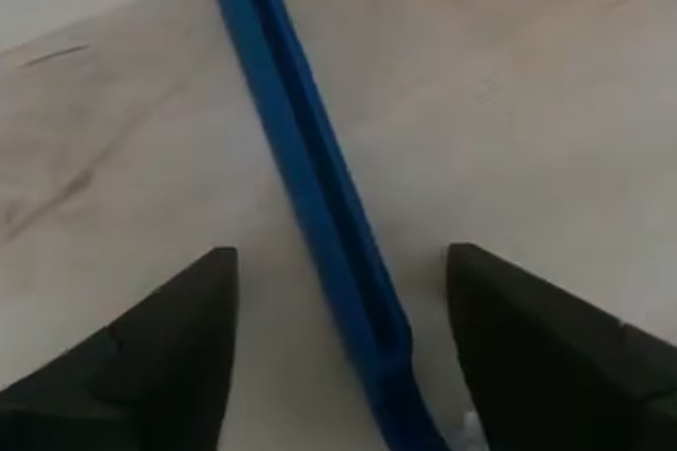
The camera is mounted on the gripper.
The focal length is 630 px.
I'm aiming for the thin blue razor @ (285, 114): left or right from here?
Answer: Left!
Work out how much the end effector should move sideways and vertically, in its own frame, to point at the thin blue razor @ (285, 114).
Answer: Move 0.4 inches left and 0.9 inches up.
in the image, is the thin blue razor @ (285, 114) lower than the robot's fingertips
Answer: No.
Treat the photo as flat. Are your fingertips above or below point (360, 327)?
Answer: The fingertips appear above point (360, 327) in the photo.
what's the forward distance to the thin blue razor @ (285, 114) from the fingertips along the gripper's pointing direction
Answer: The thin blue razor @ (285, 114): 0.4 inches.
